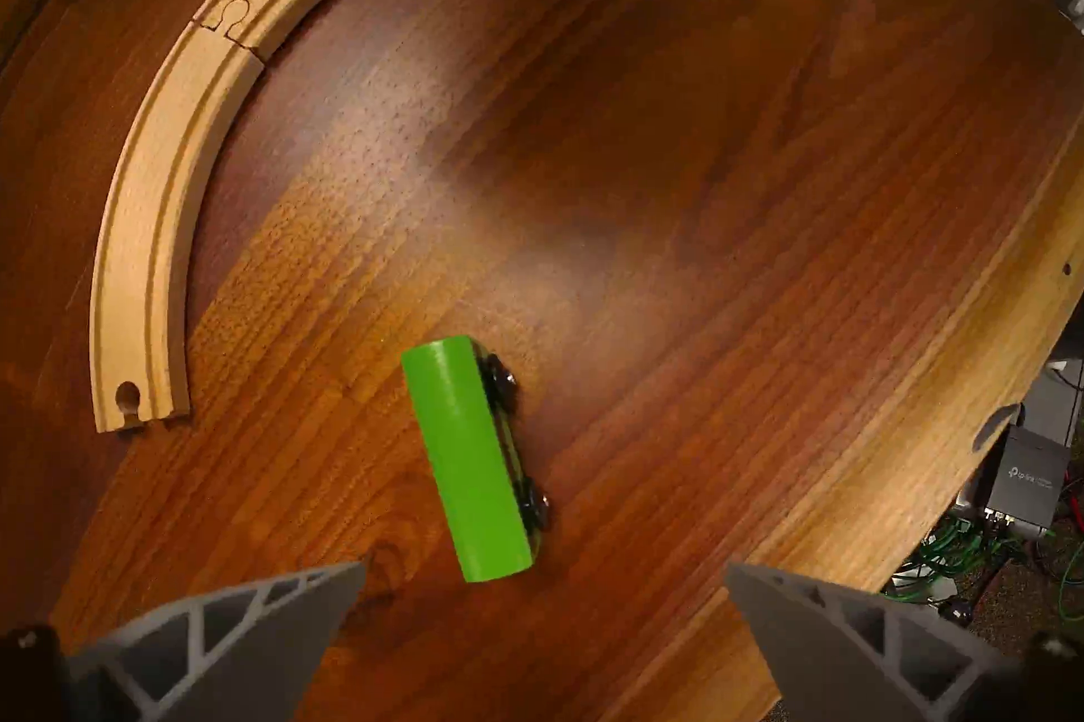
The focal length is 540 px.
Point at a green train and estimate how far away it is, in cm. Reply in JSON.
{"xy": [466, 458], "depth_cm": 15.4}
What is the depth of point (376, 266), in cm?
19.3
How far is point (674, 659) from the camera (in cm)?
19.0
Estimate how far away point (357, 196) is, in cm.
19.2
